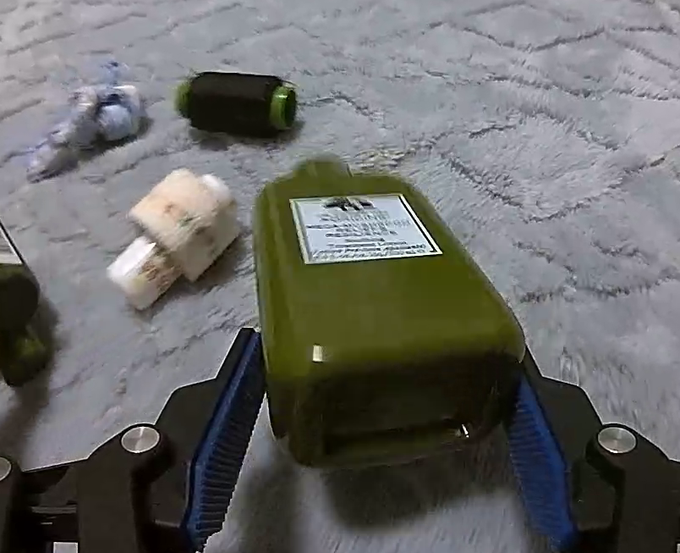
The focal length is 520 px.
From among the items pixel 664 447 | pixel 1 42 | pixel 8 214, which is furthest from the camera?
pixel 1 42

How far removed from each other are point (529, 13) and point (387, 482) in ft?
0.94

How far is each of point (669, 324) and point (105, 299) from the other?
195 millimetres

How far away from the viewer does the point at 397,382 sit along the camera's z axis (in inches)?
3.56

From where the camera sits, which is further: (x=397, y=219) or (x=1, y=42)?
(x=1, y=42)

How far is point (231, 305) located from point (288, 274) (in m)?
0.08

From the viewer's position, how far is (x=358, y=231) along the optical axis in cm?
11.1

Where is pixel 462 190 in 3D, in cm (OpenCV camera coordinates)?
(4.6, -3.2, 19.3)

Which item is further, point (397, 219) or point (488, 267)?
point (488, 267)

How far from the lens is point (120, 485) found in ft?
0.22

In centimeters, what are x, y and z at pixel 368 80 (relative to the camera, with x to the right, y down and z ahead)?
(1.4, -9.7, 24.8)

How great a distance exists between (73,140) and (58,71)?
13.3cm

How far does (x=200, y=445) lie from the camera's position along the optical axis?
80 mm

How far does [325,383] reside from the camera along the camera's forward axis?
87mm

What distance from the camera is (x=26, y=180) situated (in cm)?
23.7

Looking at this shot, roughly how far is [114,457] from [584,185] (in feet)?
0.60

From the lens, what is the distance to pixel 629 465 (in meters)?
0.07

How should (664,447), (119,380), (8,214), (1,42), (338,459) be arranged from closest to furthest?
1. (338,459)
2. (664,447)
3. (119,380)
4. (8,214)
5. (1,42)

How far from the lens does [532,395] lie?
8.9cm

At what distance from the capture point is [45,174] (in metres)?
0.24

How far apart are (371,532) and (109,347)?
106mm

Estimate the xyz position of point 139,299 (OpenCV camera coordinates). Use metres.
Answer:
(-0.069, 0.009, 0.170)
